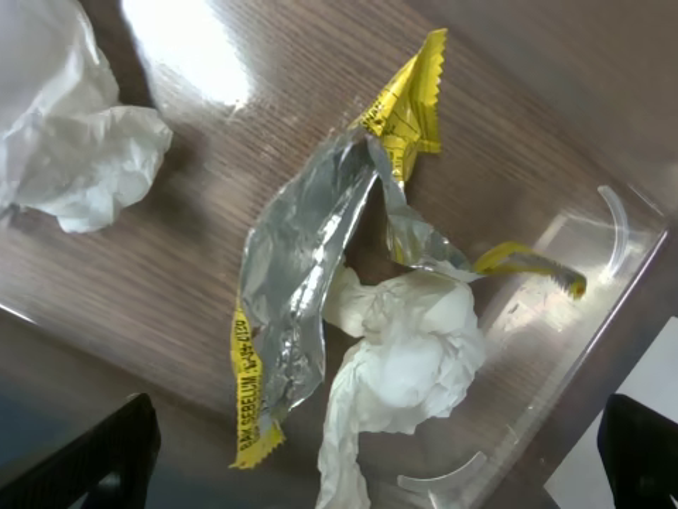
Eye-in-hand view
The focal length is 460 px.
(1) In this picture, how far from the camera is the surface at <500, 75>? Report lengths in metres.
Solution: It's roughly 0.159 metres from the lens.
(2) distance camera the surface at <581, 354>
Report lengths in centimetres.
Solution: Its depth is about 18.2 centimetres.
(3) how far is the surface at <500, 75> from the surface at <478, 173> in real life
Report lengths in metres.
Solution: Straight line: 0.035 metres.
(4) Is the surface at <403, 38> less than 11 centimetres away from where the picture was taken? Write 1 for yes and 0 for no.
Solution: 0
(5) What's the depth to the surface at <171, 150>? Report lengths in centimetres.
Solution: It's about 15.4 centimetres away.
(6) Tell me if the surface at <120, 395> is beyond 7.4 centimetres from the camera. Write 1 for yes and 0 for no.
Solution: 1
